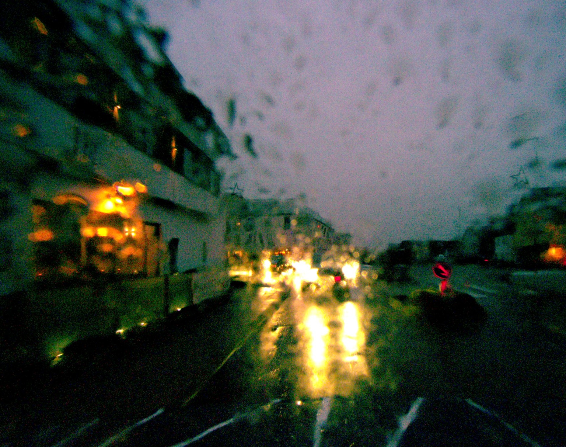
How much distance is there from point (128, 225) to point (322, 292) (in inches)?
274

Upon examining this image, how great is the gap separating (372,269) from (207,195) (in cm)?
1612

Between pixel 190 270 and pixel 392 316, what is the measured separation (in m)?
8.64

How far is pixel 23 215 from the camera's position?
233 inches

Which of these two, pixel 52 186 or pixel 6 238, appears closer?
pixel 6 238

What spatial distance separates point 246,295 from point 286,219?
139 ft

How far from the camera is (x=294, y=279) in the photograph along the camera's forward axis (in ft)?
58.6

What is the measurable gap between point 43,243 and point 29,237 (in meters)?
0.34

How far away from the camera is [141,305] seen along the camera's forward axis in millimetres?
5215

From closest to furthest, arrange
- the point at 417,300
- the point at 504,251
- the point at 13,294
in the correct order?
the point at 13,294 < the point at 417,300 < the point at 504,251

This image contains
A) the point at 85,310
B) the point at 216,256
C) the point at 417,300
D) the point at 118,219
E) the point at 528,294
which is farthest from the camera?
the point at 216,256

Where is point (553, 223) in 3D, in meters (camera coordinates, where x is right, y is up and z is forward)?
(37.68, 0.28, 33.43)

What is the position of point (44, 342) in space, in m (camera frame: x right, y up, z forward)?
(-2.77, -1.43, 3.63)

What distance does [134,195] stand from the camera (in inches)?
343

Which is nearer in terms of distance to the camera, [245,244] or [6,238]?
[6,238]

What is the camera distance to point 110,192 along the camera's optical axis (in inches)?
318

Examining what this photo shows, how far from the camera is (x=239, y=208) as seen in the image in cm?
6090

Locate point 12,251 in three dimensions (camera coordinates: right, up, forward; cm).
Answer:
(-465, -55, 567)

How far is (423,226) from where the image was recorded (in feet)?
22.0

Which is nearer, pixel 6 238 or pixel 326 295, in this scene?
pixel 6 238

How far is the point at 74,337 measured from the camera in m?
3.94

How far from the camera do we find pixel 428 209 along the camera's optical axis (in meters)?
6.66

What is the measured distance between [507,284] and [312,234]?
40559 millimetres
